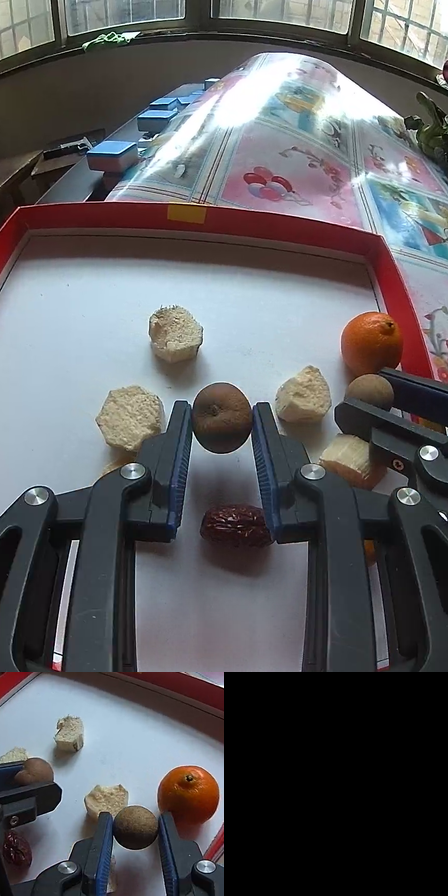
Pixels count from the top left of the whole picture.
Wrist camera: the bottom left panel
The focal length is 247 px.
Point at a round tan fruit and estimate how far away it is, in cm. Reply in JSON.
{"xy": [135, 827], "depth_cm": 11.2}
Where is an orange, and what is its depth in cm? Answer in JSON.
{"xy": [188, 793], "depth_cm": 12.0}
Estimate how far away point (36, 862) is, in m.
0.137
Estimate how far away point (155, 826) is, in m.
0.115
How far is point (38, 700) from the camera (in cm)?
24.1
